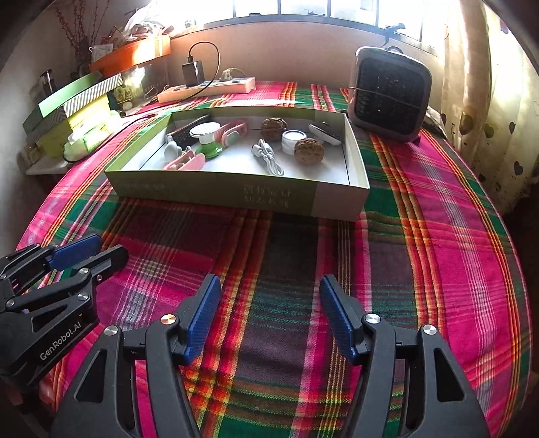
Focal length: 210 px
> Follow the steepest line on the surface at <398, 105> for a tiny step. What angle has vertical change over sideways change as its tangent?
87 degrees.
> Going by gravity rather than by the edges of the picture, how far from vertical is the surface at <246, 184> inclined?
1 degree.
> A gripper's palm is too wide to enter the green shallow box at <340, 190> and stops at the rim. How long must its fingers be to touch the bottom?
0.03 metres.
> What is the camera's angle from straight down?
40 degrees.
